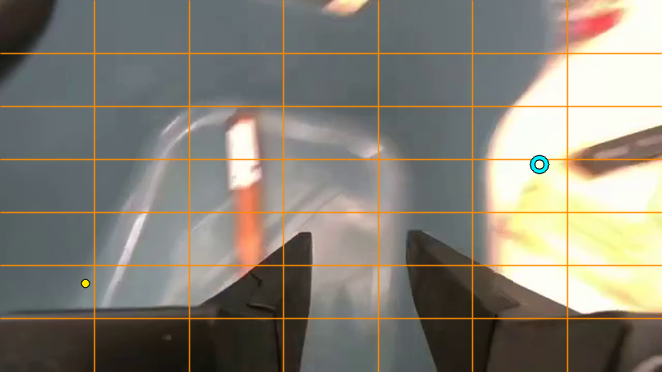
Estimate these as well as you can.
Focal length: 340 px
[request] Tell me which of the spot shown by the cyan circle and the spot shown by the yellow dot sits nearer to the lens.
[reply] The spot shown by the yellow dot
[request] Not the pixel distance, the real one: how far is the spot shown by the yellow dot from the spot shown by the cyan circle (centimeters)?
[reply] ~28.0cm
